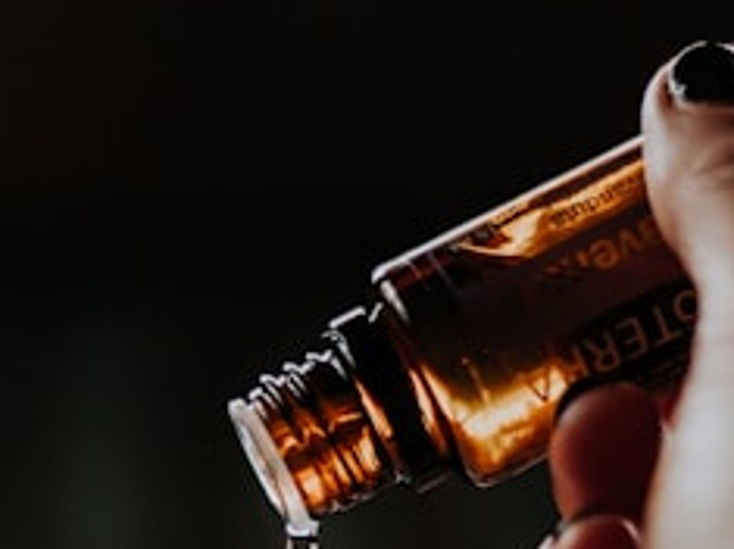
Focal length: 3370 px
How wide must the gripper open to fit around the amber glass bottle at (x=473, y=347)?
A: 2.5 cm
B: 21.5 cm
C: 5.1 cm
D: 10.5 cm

A

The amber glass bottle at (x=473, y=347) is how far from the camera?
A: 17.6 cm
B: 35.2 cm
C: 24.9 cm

B

